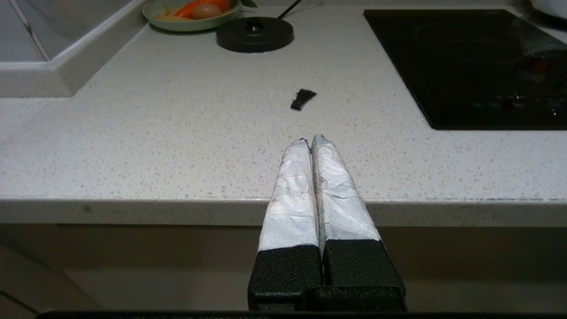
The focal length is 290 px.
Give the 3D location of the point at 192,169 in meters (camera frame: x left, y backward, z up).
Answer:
(0.090, -0.286, -0.006)

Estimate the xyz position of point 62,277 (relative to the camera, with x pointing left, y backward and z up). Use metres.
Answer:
(0.304, -0.395, -0.156)

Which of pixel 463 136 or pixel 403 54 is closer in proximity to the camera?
pixel 463 136

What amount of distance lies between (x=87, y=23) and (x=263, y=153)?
0.372 meters

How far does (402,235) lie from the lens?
12.75 inches

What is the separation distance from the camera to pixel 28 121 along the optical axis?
0.347 m

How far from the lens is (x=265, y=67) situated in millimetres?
445

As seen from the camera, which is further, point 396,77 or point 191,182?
point 396,77

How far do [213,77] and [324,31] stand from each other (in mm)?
253

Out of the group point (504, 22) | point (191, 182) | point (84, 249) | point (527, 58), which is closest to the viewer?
point (191, 182)

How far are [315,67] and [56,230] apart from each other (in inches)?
15.49

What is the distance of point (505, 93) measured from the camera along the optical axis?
374 millimetres

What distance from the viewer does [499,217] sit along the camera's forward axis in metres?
0.267

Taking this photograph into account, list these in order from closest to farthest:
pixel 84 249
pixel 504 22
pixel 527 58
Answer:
pixel 84 249 < pixel 527 58 < pixel 504 22

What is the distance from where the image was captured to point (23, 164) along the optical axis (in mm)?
293

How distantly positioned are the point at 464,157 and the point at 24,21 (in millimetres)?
516

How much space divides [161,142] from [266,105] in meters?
0.132

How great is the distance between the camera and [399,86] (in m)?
0.400

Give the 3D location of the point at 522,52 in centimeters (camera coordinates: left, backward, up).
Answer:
(-38.9, -46.7, 18.1)

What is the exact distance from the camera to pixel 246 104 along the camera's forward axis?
0.369 m

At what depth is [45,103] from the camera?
0.376m

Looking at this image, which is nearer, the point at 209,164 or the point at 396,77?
the point at 209,164

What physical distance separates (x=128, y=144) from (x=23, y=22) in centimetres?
19.9
